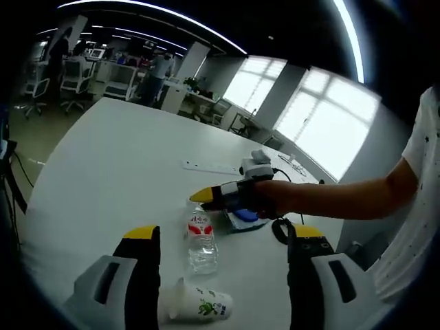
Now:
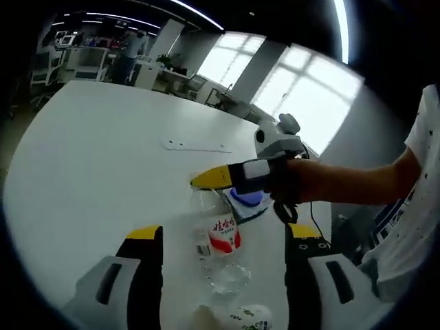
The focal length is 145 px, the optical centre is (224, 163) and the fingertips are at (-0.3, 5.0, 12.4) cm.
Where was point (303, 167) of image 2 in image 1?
[268, 186]
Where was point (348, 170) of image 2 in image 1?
[321, 186]
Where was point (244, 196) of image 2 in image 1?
[243, 212]
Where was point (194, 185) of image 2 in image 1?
[193, 201]
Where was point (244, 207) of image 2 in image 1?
[240, 221]
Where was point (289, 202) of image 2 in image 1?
[271, 215]
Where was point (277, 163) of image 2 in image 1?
[246, 185]
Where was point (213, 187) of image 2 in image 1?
[203, 202]
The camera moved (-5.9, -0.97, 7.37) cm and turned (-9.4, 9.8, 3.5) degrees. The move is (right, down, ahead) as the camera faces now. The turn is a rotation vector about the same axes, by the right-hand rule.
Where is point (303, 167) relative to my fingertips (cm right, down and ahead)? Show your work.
In image 1: (268, 186)
Lens distortion: too large to triangulate
Depth by eye ~ 19.9 cm
Right of the camera ~ 12.2 cm
Down from the camera ~ 0.6 cm
Offset = (right, down, depth) - fingertips = (12.2, 0.6, 19.9) - (-0.3, 5.0, 12.4) = (12.5, -4.4, 7.5) cm
Would closing now pinch that exact spot? no
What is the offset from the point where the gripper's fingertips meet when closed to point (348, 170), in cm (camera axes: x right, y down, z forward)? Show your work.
In image 1: (321, 186)
Lens distortion: too large to triangulate
Depth by eye ~ 18.9 cm
Right of the camera ~ 22.3 cm
Down from the camera ~ 1.2 cm
Offset = (right, down, depth) - fingertips = (22.3, 1.2, 18.9) - (-0.3, 5.0, 12.4) = (22.6, -3.8, 6.5) cm
Would closing now pinch that exact spot? no
